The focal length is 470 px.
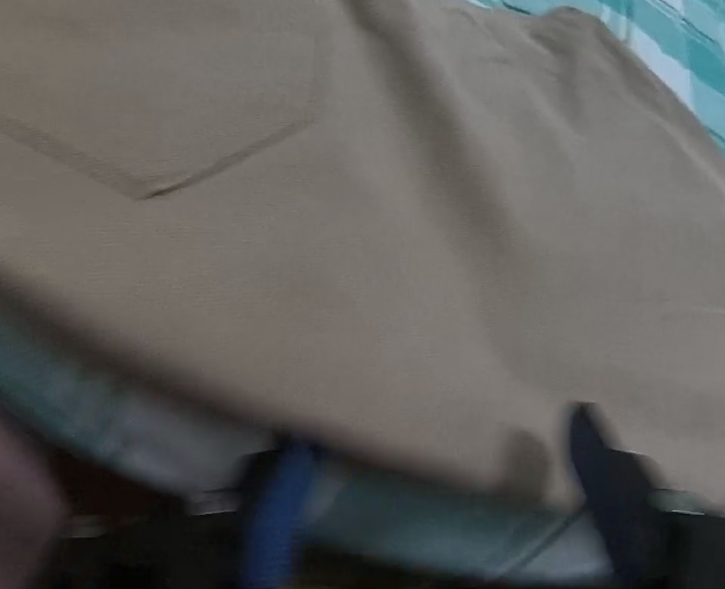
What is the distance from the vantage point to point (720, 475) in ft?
0.476

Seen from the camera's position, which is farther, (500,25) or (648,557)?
(500,25)

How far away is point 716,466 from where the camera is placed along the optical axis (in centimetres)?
14.6

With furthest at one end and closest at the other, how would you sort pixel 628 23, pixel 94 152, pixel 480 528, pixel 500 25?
1. pixel 628 23
2. pixel 500 25
3. pixel 480 528
4. pixel 94 152

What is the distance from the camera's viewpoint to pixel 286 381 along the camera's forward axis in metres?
0.115

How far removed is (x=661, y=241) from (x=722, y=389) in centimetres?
7.8

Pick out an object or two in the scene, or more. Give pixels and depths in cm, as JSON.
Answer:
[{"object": "pocket", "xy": [123, 92], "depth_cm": 12.1}]

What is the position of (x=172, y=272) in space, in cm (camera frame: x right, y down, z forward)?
(-4.9, -0.5, 11.2)

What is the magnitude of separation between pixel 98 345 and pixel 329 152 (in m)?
0.091

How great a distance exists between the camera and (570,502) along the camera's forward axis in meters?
0.131

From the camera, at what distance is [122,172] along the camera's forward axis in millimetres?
114

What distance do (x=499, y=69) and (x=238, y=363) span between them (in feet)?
0.588

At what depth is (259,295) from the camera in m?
0.119

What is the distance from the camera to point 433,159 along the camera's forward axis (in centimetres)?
16.3

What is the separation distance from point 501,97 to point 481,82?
12 millimetres

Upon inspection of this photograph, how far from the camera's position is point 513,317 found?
0.474ft

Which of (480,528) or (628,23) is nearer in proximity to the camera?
(480,528)

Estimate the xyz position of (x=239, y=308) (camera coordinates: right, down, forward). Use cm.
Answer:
(-3.1, 0.3, 11.6)
